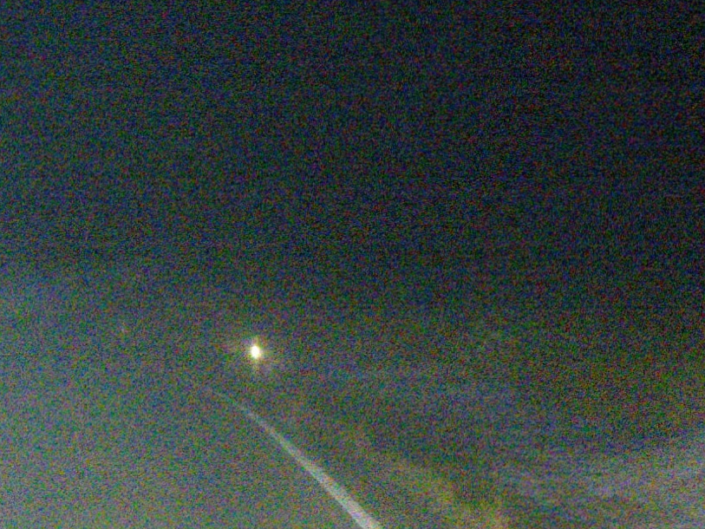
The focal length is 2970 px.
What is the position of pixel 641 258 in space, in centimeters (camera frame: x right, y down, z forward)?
(414, -8, 4302)

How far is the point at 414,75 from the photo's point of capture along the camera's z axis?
6525 centimetres

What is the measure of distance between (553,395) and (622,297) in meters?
5.29

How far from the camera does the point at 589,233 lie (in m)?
53.3

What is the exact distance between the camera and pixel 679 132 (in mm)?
41241

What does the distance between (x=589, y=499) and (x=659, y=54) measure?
1704 cm

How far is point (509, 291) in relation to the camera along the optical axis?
62.3 metres

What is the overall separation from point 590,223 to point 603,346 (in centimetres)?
861

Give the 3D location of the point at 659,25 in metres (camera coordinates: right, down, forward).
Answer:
(4.14, -3.20, 40.63)

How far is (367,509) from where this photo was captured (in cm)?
2309

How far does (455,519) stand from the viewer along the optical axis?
20267mm

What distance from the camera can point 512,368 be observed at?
5455cm

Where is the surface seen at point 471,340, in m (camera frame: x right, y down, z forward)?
(2.43, 1.54, 60.93)

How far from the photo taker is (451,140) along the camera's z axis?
2576 inches

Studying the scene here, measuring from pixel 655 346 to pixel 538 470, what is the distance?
1503 centimetres

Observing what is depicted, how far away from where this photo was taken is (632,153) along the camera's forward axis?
45.9 meters
